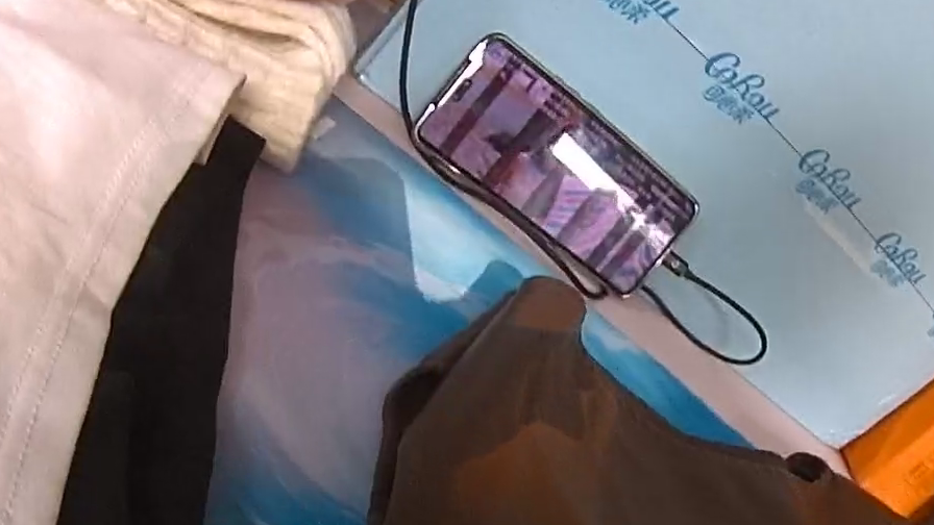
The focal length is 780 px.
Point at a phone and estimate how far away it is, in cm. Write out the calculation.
Position in the image: (509, 125)
Opposite edges: (519, 214), (598, 114)
Span in pixels = sqrt((598 - 519)^2 + (214 - 114)^2) = 127 px
Real span: about 7.0 cm
Distance from the camera = focal length * real span / span in pixels = 780 * 7.0 / 127 = 43.0 cm
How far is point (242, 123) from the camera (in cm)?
24.7
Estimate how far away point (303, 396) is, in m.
0.210
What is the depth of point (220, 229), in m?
0.221
